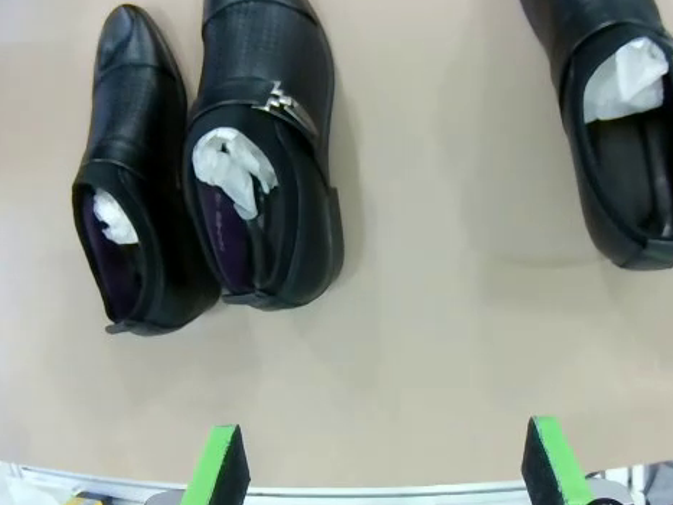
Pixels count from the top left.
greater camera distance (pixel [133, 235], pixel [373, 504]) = Pixel [373, 504]
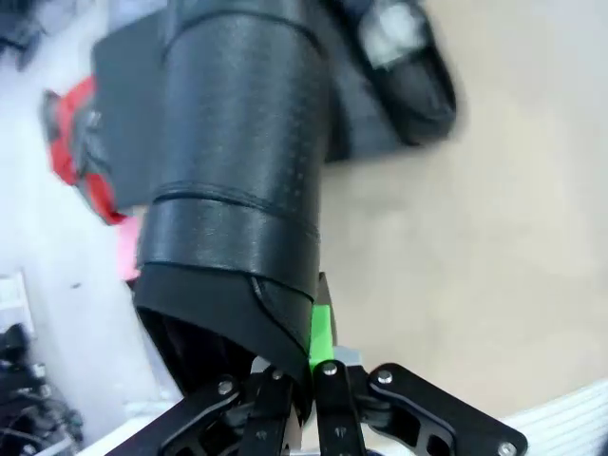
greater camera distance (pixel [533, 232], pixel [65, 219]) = Pixel [65, 219]
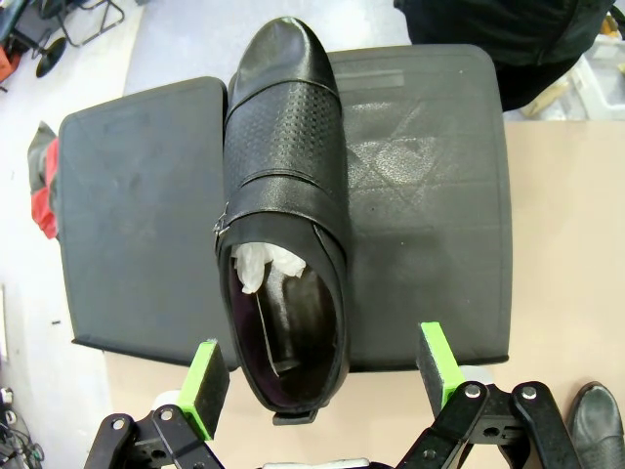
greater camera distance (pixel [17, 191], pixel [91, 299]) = Pixel [17, 191]
